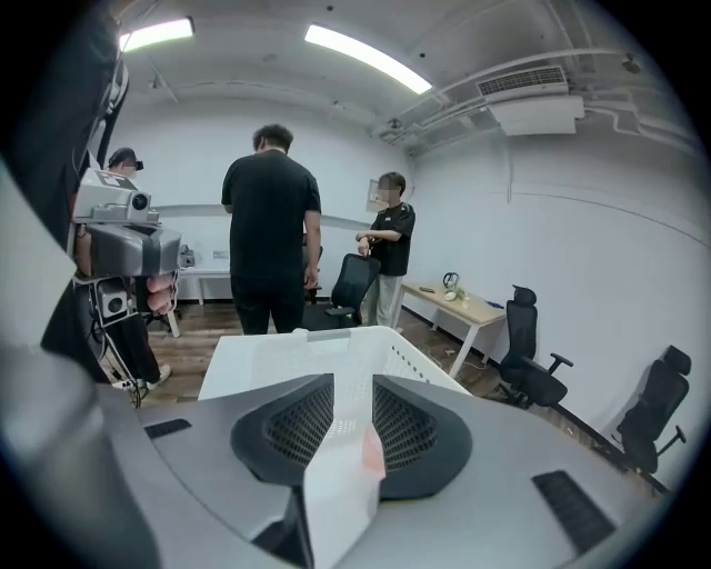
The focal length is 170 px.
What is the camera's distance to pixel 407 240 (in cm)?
139.8

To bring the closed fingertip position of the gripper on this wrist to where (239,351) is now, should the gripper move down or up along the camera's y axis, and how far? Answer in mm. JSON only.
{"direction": "down", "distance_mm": 136}

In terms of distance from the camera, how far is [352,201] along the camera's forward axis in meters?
2.561

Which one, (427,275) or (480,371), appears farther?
(427,275)

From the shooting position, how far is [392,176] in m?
1.224

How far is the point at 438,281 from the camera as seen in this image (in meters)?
2.538

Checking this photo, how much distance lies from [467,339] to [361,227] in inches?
93.92

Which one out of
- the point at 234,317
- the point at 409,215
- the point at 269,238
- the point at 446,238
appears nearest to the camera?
the point at 269,238

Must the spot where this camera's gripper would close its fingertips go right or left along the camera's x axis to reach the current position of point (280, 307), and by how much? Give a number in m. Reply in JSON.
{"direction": "left", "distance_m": 0.367}

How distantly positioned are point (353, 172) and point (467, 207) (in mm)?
1829

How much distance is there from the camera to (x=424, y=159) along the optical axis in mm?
2512

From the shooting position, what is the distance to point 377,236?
52.74 inches

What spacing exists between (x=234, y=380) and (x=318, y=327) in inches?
36.48

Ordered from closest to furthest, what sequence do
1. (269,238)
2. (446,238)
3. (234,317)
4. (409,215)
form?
(269,238) < (409,215) < (234,317) < (446,238)

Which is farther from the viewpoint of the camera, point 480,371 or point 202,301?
point 202,301

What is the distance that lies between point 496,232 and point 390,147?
7.647 ft

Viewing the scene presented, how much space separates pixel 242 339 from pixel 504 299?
8.403ft

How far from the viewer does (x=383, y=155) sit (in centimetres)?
247.2

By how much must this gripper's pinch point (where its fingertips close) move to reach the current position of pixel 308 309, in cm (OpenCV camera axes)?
(-40.4, 11.6, 145.3)

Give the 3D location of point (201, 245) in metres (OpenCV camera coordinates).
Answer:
(-2.074, -0.649, 1.820)

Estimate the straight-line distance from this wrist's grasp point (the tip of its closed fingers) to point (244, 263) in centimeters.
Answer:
79.8

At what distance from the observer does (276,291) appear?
30.97 inches

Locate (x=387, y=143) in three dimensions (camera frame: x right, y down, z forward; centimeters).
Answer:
(64.5, -267.6, 241.8)

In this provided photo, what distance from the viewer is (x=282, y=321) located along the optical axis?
89.2 centimetres

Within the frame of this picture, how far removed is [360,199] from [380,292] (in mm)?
1871

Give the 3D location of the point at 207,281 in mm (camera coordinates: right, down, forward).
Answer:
(-2127, -150, 2024)
